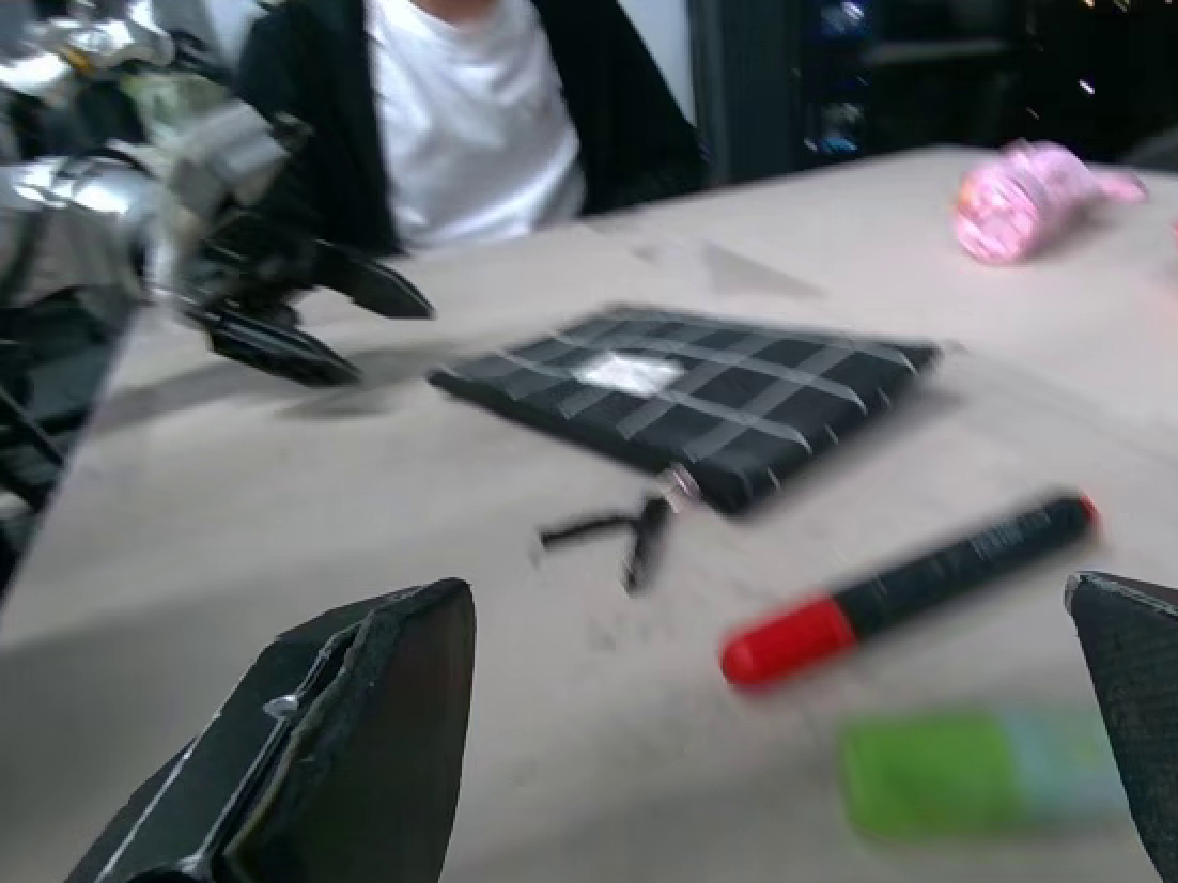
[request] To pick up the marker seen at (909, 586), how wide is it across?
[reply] About 1.5 centimetres.
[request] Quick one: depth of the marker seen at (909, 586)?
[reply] About 22.6 centimetres.
